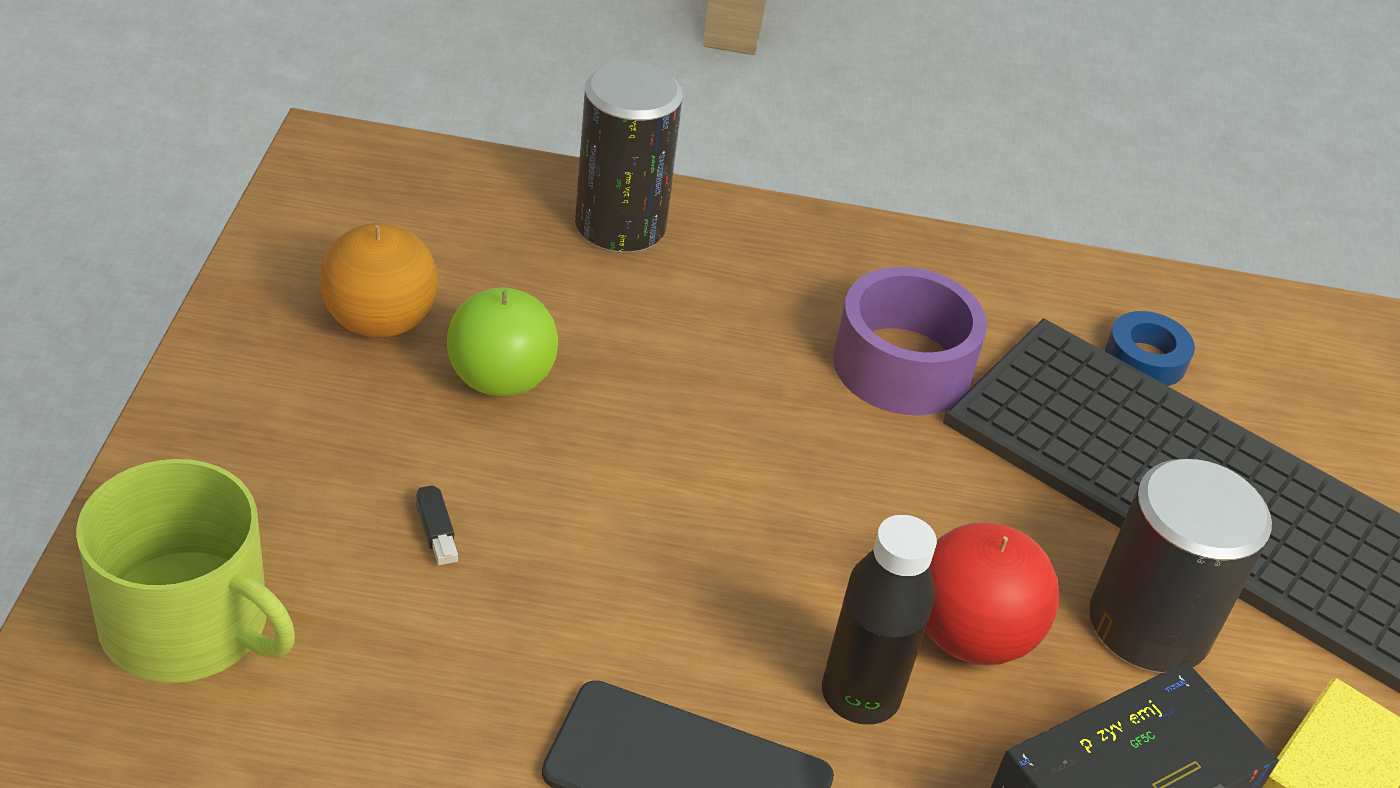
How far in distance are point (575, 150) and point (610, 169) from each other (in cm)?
139.1

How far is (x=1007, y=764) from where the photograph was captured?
0.845m

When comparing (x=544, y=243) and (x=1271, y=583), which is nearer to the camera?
(x=1271, y=583)

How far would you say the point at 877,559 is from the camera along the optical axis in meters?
0.863

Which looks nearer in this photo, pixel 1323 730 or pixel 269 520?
pixel 1323 730

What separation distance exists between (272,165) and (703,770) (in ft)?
1.927

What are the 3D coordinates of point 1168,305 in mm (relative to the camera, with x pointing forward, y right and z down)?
(1229, 340, -64)

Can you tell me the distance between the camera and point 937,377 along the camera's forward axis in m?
1.095

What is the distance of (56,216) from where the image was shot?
2284 mm

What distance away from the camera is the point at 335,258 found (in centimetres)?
107.5

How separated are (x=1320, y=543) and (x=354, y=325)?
0.622 meters

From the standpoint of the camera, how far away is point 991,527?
37.58 inches

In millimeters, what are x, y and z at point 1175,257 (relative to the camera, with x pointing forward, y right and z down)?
(2493, 699, -201)

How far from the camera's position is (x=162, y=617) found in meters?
0.866

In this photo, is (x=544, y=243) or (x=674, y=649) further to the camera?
(x=544, y=243)

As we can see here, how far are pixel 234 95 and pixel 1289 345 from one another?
1770 millimetres

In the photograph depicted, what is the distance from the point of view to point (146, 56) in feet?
8.433

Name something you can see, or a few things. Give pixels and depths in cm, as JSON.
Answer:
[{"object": "plug", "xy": [436, 524], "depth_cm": 98.9}]
